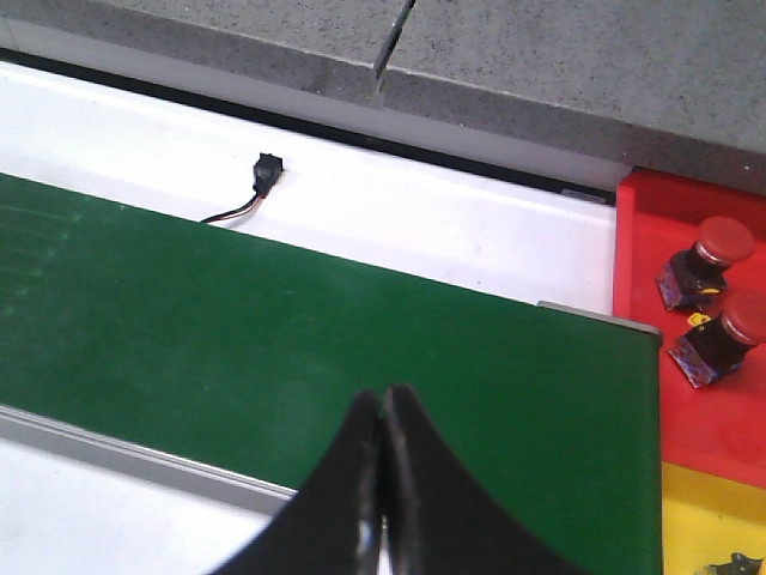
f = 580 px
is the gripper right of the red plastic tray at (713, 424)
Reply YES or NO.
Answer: NO.
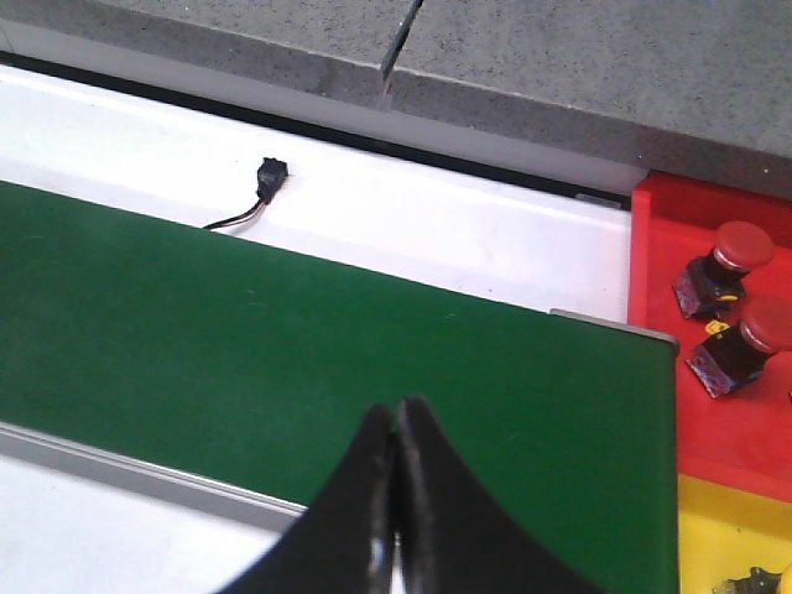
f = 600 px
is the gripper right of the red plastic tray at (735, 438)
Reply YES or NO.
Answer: NO.
